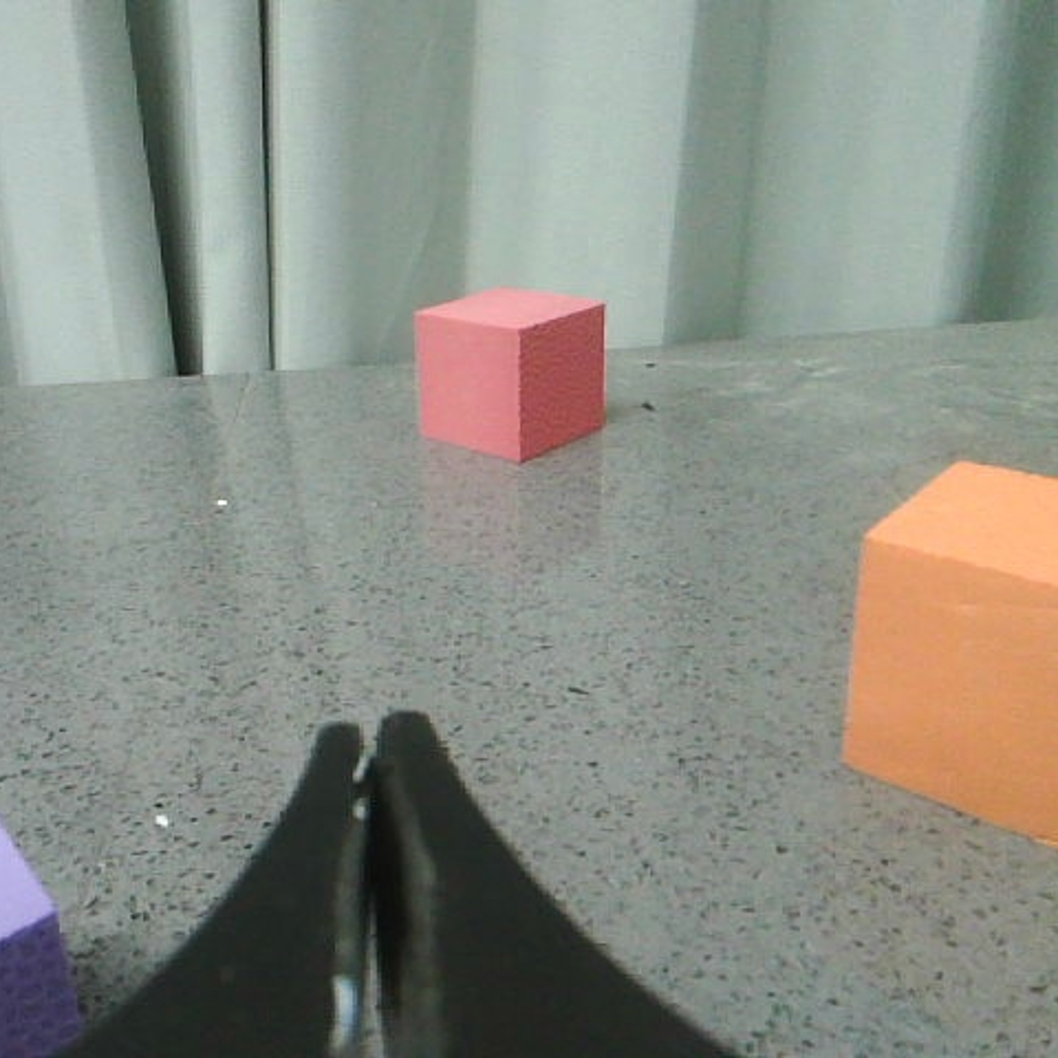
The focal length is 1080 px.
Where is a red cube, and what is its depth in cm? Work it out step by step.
Position in the image: (510, 371)
Endpoints: (417, 375), (605, 375)
Size in the image = 605 - 417 = 188 px
True size ≈ 8.4 cm
Distance from the camera = focal length · true size / size in the image = 1080 · 8.4 / 188 = 48.3 cm
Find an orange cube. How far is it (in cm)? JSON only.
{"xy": [977, 644], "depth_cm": 23.2}
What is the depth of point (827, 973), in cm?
20.9
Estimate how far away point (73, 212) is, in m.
0.603
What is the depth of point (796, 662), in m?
0.309
